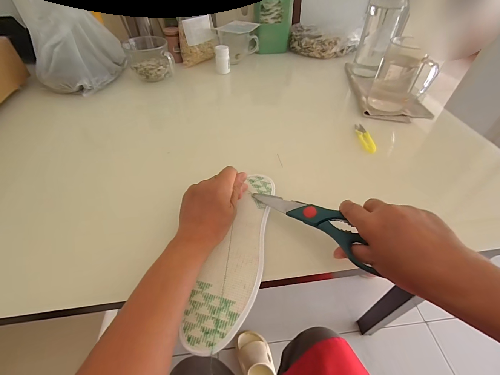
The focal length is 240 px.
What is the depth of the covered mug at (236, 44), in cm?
69.2
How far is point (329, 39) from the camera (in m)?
0.721
